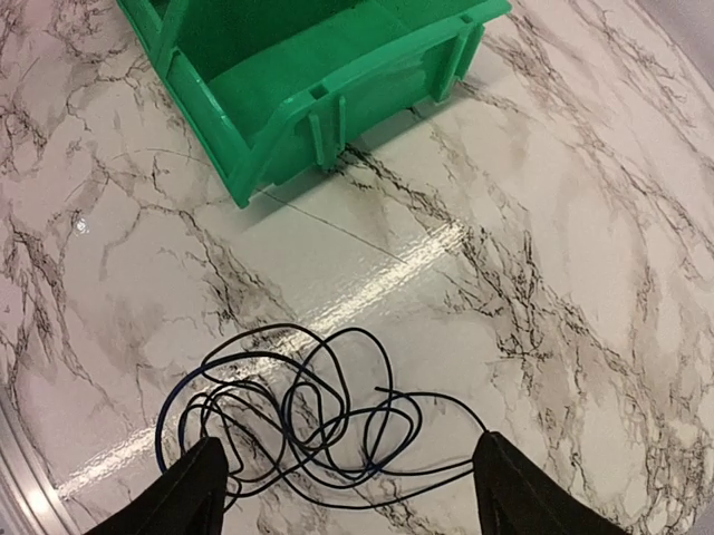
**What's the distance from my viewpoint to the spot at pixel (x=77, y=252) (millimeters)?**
218 millimeters

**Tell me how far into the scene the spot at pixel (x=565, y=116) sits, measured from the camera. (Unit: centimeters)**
23.8 centimeters

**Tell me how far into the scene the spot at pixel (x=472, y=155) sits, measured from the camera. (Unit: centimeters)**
23.0 centimeters

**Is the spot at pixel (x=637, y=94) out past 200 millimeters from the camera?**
yes

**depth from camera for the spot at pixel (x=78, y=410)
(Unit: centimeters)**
19.7 centimeters

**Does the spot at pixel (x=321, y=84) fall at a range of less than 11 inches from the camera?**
yes

